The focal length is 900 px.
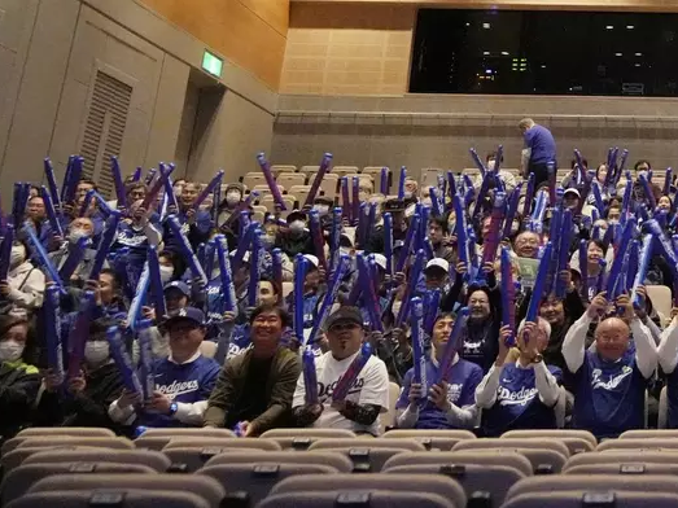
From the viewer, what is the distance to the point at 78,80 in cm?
1004

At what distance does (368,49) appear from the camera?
1422 centimetres

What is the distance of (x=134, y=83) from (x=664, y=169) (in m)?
7.45

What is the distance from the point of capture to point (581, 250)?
18.5ft

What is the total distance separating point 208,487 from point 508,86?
12.4 metres

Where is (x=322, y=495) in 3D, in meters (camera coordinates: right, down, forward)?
(-0.04, 0.58, 2.17)

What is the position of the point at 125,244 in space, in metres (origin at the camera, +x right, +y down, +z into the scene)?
(-1.60, -0.07, 6.76)

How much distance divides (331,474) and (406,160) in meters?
11.5

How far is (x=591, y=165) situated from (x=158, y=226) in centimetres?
812

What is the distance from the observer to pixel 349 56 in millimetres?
14296

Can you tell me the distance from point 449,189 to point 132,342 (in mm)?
4997

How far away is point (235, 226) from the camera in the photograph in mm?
7847

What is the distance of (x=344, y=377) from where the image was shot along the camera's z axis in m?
3.86

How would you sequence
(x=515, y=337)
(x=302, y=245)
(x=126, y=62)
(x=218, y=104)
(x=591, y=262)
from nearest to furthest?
1. (x=515, y=337)
2. (x=591, y=262)
3. (x=302, y=245)
4. (x=126, y=62)
5. (x=218, y=104)

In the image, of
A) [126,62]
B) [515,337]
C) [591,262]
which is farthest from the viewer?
[126,62]

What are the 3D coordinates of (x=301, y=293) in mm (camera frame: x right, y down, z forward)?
(-199, 209, 4783)

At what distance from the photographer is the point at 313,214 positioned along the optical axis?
647 centimetres

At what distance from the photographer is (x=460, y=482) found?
2.51 metres

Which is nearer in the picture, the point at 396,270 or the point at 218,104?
the point at 396,270

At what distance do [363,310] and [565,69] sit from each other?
9635mm

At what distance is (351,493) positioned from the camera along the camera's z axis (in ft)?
7.11

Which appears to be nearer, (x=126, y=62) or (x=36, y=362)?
(x=36, y=362)

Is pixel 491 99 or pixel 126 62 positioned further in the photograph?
pixel 491 99
